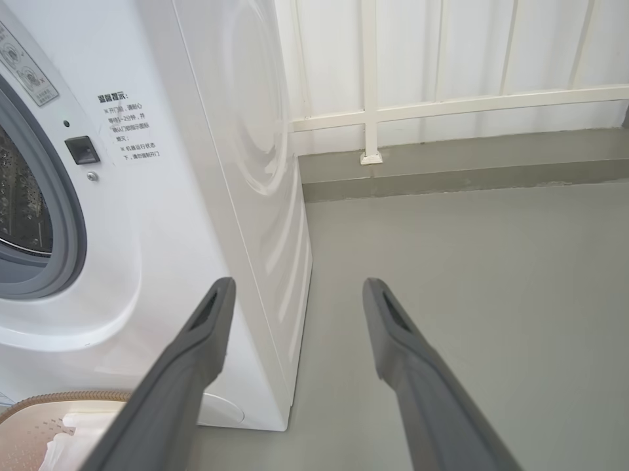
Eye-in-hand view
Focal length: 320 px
How much distance separates the camera from the white railing at <459, 105>?
45.2 inches

Order point <329, 127> and point <119, 114> by distance to the camera: which is closest?
point <119, 114>

What's the distance from my viewpoint to the low kerb at <493, 170>?
43.4 inches

